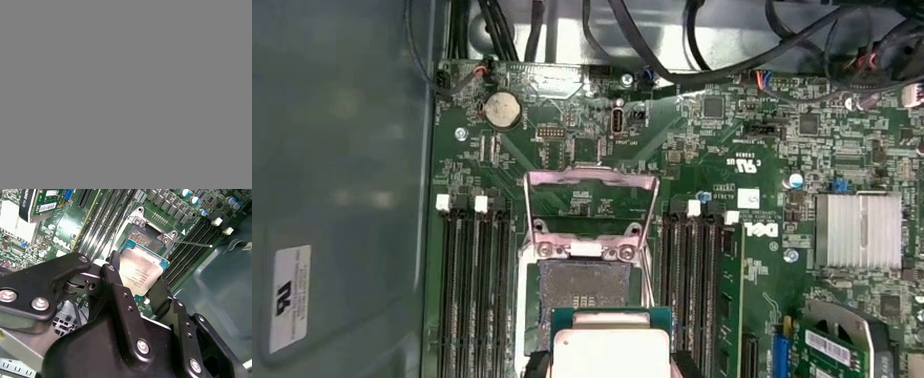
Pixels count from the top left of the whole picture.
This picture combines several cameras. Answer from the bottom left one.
Query: Distance of the open socket at (143, 236) from the lens, in m? Format: JSON
Result: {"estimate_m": 0.22}
Query: delta depth pixel (134, 236) vs pixel (203, 355), in m? Format: JSON
Result: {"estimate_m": 0.12}
Query: Tell which is farther away: the cpu at (140, 271) or pixel (176, 315). Format: JSON
Result: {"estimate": "cpu at (140, 271)"}
Query: Say the depth of pixel (108, 330). Measure in m. Format: JSON
Result: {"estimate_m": 0.07}
Query: Calculate the distance from the open socket at (143, 236) to the cpu at (140, 271). Measure in m. Format: JSON
Result: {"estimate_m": 0.09}
Query: How far does the camera sit from pixel (39, 306), in m? Format: JSON
Result: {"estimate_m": 0.06}
Query: How far is pixel (176, 315) away from pixel (39, 306), in m? Format: JSON
Result: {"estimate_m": 0.08}
